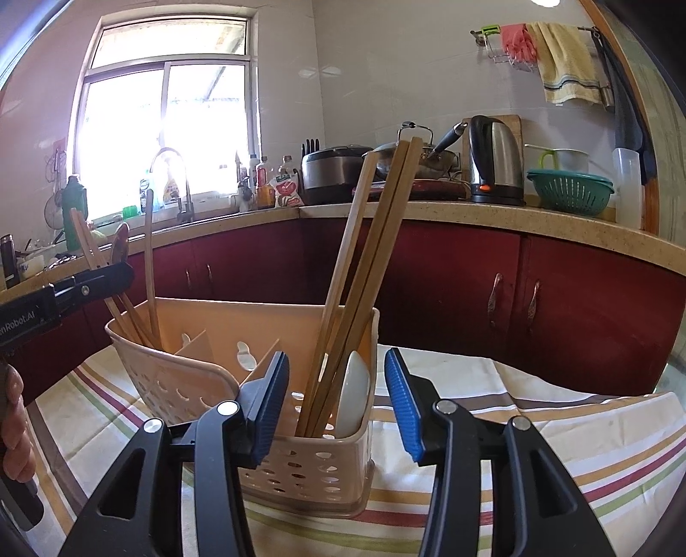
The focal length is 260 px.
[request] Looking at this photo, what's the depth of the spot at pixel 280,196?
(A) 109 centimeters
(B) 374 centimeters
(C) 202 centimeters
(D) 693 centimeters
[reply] A
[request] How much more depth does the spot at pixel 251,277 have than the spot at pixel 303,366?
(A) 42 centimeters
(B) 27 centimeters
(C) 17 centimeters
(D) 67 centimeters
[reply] D
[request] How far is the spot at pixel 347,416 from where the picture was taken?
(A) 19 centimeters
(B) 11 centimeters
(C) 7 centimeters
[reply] B
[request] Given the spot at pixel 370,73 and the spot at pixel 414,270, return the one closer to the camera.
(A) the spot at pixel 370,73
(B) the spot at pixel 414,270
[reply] B
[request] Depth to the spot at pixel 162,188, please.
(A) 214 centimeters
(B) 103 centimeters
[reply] B
